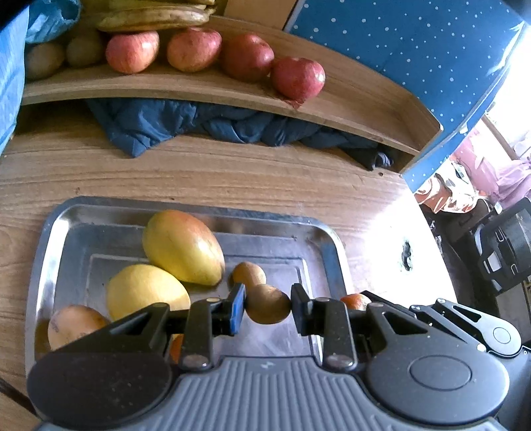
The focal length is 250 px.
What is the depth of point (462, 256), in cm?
149.1
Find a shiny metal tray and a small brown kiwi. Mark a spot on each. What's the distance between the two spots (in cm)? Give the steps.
Shiny metal tray: at (91, 237), depth ≈ 18.3 cm
Small brown kiwi: at (268, 306), depth ≈ 13.8 cm
Offset in the image plane ≈ 16.6 cm
Depth offset = 18.3 − 13.8 = 4.5 cm
Total distance = √(offset in the image plane² + depth offset²) = √(16.6² + 4.5²) = 17.2 cm
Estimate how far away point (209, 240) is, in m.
0.18
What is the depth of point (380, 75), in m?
0.34
